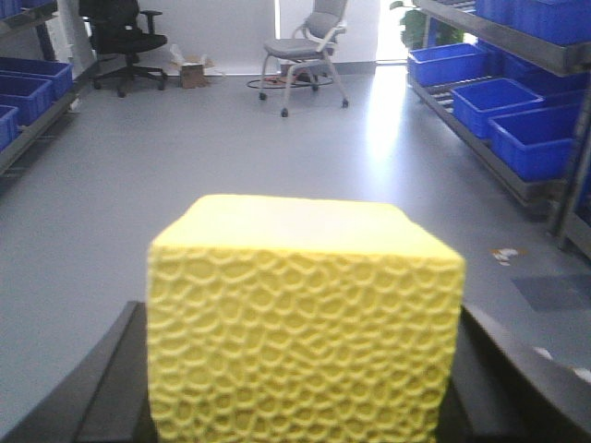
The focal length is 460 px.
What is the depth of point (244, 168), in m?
2.62
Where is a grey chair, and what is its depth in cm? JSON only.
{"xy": [305, 47], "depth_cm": 336.2}
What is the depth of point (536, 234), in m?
1.96
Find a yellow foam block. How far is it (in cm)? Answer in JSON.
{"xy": [305, 315], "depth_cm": 7.5}
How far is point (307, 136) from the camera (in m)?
3.02
